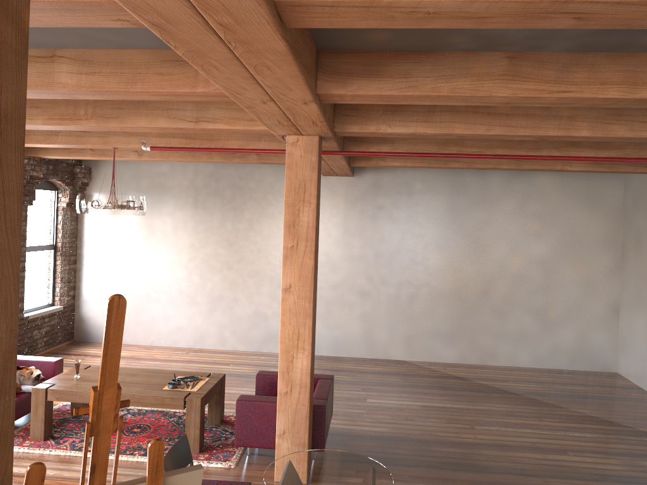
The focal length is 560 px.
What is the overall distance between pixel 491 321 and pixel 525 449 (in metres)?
3.60

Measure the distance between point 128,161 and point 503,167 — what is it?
20.9 feet

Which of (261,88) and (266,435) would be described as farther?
(266,435)

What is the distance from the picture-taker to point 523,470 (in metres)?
5.37

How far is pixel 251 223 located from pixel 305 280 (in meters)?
4.94

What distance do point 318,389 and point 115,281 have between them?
5606 mm

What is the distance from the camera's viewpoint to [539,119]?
15.6 ft

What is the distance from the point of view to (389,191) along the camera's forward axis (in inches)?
375

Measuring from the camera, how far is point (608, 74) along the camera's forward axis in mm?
3296

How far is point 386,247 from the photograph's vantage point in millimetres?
9519

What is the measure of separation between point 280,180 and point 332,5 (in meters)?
7.71

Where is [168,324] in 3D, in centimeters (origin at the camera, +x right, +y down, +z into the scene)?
(-273, 190, 986)

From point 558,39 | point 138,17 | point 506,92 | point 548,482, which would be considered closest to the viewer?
point 138,17

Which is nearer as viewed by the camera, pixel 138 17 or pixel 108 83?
pixel 138 17

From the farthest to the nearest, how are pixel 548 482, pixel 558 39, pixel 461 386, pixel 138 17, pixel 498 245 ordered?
pixel 498 245
pixel 461 386
pixel 548 482
pixel 558 39
pixel 138 17

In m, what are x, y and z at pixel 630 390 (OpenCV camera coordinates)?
(4.48, 2.54, 8.17)

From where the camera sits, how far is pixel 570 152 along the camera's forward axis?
6144 millimetres

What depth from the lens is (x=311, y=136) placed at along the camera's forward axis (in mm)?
4936

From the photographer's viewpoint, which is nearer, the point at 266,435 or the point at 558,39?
the point at 558,39

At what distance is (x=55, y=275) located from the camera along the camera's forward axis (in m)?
9.64

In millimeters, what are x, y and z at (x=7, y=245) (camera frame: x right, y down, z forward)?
(-450, 41, 798)

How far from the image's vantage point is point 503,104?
3.58 metres

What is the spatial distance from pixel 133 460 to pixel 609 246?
7.78 m
